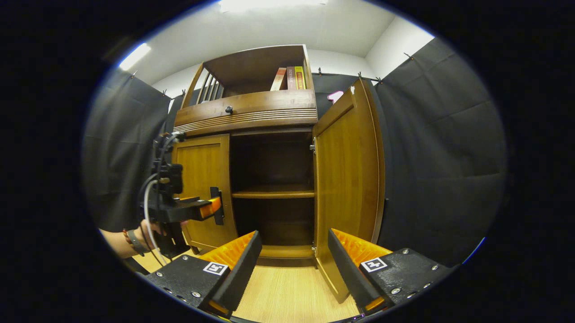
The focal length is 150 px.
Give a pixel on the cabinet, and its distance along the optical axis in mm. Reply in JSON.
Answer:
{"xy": [247, 110], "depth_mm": 456}

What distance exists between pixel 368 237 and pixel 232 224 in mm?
449

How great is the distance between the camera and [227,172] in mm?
452

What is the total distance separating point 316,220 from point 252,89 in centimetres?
101.0

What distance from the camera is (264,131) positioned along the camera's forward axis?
0.461 metres

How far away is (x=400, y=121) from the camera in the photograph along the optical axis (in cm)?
83.6

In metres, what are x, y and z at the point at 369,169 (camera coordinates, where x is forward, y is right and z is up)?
(0.156, 0.099, -0.006)

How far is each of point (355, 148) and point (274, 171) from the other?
0.680 metres

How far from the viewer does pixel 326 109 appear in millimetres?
970

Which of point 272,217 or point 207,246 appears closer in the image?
point 207,246

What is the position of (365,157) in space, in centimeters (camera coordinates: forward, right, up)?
(16.0, 9.6, 1.1)

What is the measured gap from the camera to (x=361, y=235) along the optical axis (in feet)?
0.519

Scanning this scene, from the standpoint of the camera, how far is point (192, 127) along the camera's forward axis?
0.458m

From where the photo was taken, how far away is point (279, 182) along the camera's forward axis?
0.833 metres

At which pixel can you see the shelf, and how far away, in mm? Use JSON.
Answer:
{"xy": [273, 194], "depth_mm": 452}

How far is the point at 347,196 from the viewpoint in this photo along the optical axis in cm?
21.8

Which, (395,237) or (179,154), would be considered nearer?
(179,154)

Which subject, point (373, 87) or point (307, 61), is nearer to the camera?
point (307, 61)

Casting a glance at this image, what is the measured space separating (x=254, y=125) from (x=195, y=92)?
1217mm
